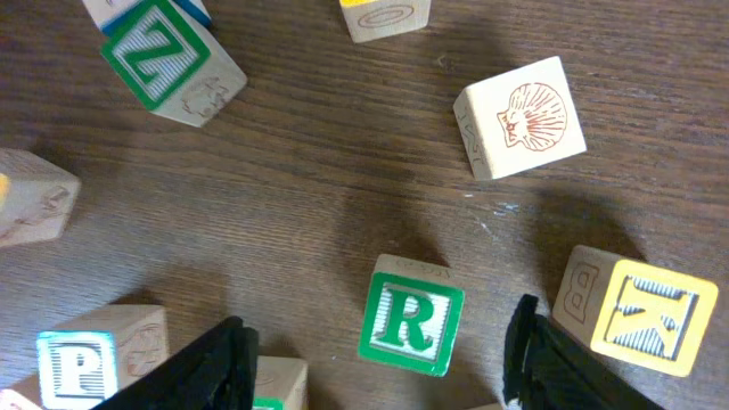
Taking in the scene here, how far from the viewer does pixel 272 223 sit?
15.7cm

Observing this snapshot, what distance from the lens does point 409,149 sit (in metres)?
0.15

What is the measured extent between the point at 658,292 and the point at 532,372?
65 mm

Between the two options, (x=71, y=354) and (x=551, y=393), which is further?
(x=71, y=354)

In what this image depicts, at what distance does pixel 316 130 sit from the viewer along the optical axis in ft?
0.50

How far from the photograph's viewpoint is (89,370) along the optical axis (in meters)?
0.14

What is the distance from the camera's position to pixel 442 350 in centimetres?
12.0

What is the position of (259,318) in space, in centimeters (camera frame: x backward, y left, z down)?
(-16.0, 4.4, 4.9)

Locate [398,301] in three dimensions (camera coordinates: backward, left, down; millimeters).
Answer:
(-121, -12, 32)

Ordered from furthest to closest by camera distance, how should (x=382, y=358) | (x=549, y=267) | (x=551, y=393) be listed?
(x=549, y=267), (x=382, y=358), (x=551, y=393)

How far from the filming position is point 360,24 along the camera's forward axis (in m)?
0.14

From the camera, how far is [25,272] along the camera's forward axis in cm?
17.2

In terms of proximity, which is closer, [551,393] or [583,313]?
[551,393]

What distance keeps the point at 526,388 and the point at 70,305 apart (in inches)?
7.60

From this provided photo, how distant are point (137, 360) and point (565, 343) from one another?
0.15m

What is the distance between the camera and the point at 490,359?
0.490ft

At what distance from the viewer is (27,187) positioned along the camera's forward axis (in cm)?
14.2

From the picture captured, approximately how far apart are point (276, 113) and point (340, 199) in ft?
0.15

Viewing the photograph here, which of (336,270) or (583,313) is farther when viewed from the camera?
(336,270)

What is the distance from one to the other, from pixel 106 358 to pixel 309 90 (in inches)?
5.02

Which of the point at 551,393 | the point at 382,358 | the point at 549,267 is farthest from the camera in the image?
the point at 549,267

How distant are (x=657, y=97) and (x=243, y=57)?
16.5cm

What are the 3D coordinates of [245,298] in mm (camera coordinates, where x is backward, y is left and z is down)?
(-160, 50, 41)
